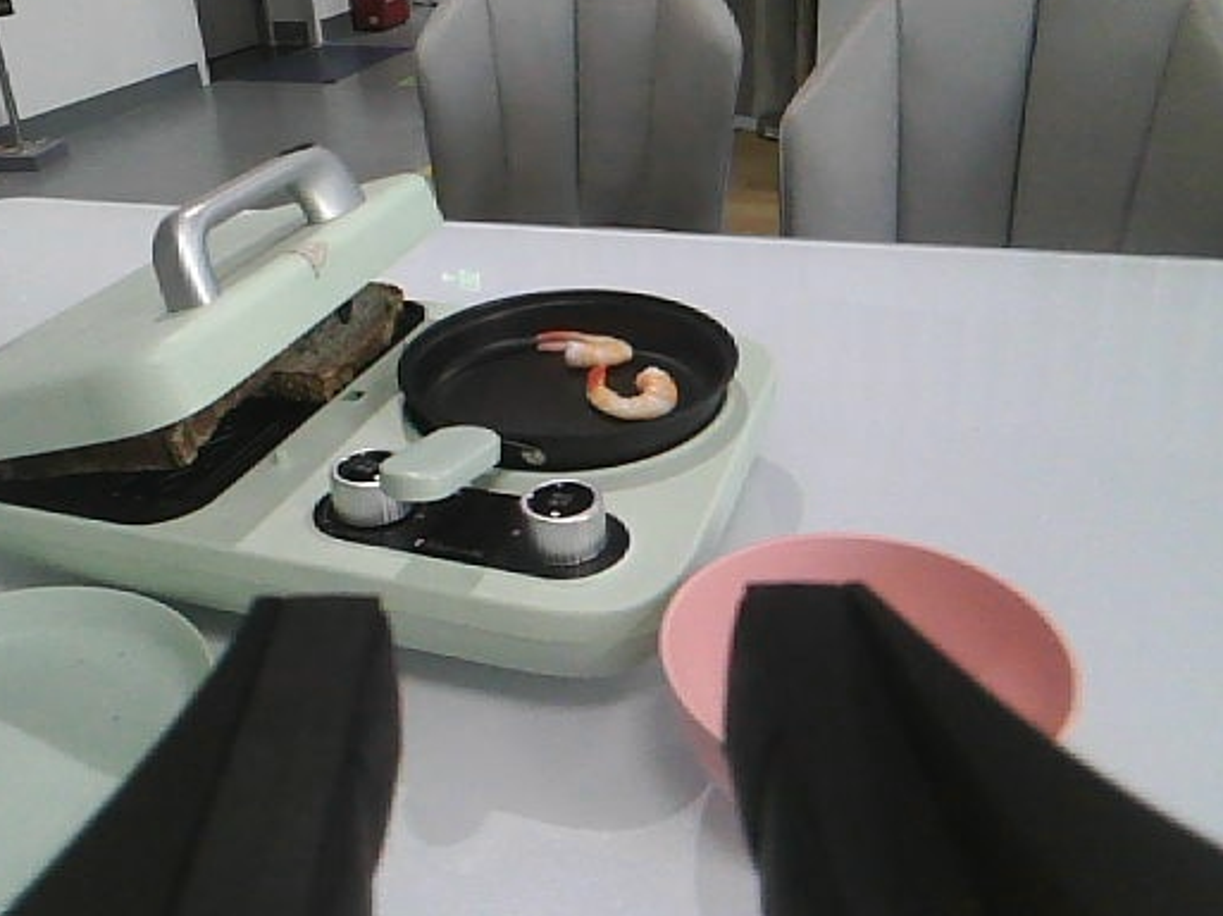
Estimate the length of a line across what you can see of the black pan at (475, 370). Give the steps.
Physical size ≈ 15.6 cm
Edge pixels: (399, 380), (728, 380)
Apparent size = 728 − 399 = 329 px
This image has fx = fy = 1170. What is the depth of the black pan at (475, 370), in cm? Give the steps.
Depth = focal length × physical size / apparent size = 1170 × 15.6 / 329 = 55.5 cm
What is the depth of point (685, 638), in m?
0.410
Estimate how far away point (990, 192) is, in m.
1.296
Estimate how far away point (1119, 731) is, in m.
0.432
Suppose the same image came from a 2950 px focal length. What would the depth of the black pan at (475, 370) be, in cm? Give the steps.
Depth = focal length × physical size / apparent size = 2950 × 15.6 / 329 = 139.9 cm
